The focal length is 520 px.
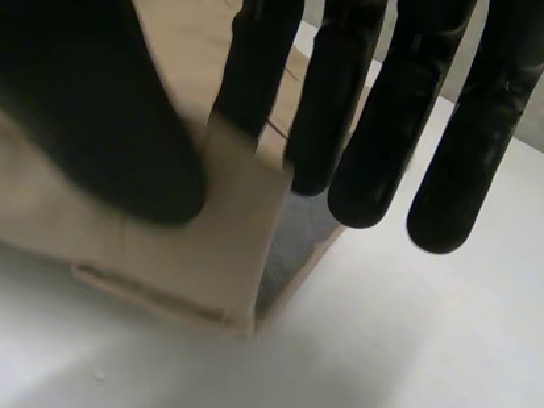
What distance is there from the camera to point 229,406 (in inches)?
6.62

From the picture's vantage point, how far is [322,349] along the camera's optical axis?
0.673 feet

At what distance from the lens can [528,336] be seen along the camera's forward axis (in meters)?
0.264

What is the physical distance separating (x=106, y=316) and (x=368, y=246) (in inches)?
6.10

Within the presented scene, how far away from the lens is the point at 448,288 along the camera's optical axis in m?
0.275

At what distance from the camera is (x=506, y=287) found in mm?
300

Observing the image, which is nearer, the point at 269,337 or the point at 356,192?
the point at 356,192

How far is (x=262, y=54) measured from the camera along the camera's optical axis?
155 millimetres

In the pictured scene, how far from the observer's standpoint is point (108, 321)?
0.180m

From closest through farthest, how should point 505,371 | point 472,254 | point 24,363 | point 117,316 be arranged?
point 24,363
point 117,316
point 505,371
point 472,254

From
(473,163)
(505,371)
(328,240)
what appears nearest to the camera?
(473,163)

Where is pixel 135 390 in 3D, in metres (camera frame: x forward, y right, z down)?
(0.161, -0.043, 0.059)

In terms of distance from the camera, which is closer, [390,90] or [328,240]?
[390,90]

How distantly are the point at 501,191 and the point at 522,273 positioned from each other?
0.141 metres

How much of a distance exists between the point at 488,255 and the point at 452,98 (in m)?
0.399

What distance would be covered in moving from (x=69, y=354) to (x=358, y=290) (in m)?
0.136

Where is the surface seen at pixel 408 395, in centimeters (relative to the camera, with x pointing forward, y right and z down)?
(19.9, 5.4, 7.5)

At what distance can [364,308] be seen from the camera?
0.236 metres

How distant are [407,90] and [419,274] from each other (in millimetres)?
172

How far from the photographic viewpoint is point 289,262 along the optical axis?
0.246m

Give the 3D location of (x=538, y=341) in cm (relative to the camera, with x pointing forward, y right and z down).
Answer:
(26.3, 13.8, 7.1)

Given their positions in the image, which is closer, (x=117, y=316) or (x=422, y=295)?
(x=117, y=316)

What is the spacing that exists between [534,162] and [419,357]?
442 mm
